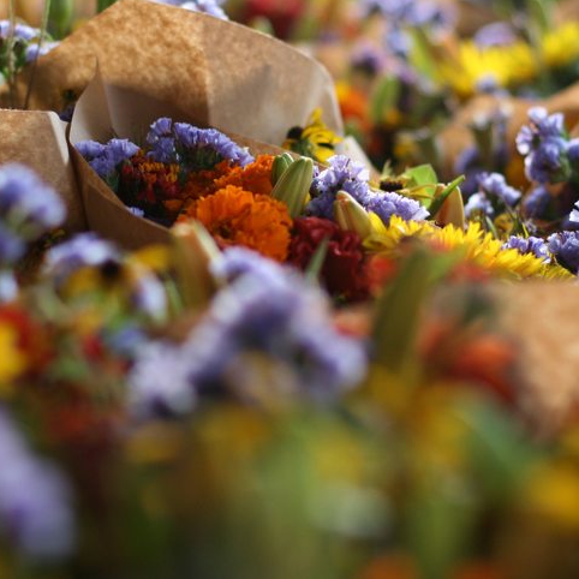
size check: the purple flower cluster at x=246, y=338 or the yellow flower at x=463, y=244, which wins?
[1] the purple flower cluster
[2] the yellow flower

[2]

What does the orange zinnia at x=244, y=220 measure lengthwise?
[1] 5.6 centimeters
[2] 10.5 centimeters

[1]

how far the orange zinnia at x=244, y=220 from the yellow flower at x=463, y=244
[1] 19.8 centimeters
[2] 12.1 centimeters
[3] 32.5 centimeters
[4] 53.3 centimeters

[2]

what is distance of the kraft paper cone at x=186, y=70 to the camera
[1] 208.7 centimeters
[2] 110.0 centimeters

[2]

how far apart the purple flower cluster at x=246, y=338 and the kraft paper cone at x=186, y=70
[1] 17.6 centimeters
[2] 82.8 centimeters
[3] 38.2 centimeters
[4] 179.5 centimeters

[3]

